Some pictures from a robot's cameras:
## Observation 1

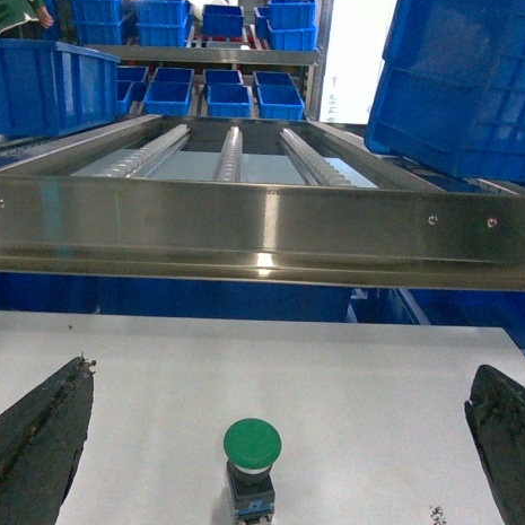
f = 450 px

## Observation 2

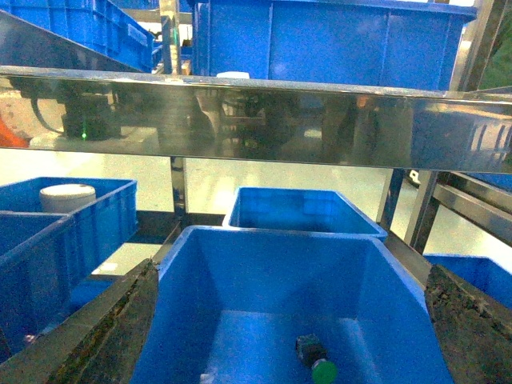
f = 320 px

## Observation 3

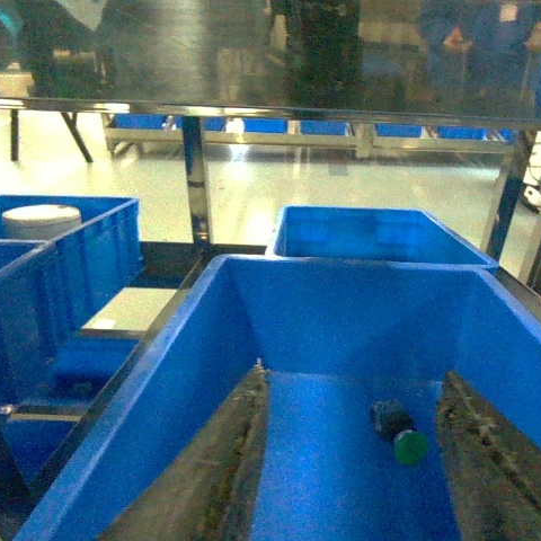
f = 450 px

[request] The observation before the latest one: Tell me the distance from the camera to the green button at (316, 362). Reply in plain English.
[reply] It's 46.3 centimetres away.
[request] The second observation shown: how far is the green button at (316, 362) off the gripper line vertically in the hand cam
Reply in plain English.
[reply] 37.0 centimetres down in the wrist view.
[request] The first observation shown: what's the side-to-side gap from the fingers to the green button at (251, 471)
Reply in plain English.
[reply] That's 0.2 centimetres left.
